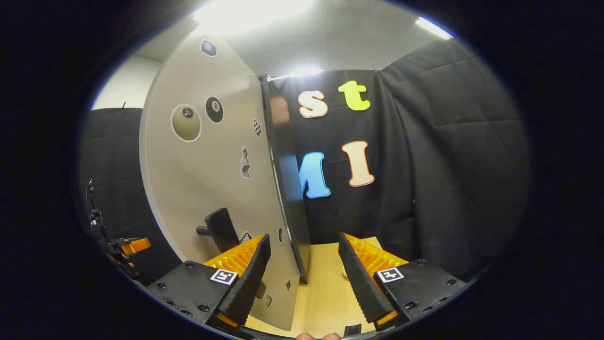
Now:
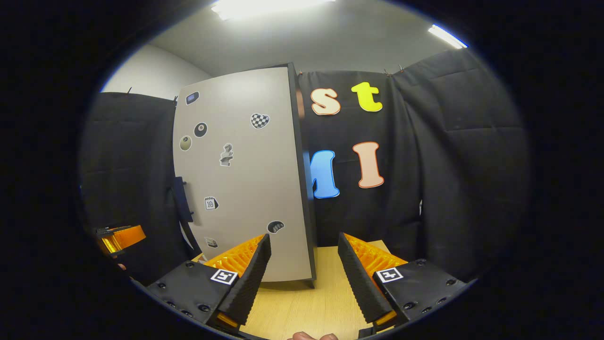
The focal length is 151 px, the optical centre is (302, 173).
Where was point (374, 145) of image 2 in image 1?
[363, 144]
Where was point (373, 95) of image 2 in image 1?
[361, 93]
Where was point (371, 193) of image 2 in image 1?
[362, 191]
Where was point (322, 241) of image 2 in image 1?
[315, 238]
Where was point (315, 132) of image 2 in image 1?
[304, 135]
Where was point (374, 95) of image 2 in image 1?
[361, 93]
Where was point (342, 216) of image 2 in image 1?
[334, 215]
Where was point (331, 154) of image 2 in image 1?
[320, 155]
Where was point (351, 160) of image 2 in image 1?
[340, 160]
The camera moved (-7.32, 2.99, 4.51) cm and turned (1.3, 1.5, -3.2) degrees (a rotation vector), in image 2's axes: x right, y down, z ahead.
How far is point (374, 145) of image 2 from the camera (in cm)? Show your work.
Match in image 1: (363, 144)
Lens distortion: too large to triangulate
Depth ≈ 81.7 cm
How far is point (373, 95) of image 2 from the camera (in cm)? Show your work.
Match in image 1: (361, 93)
Lens distortion: too large to triangulate
Depth ≈ 82.5 cm
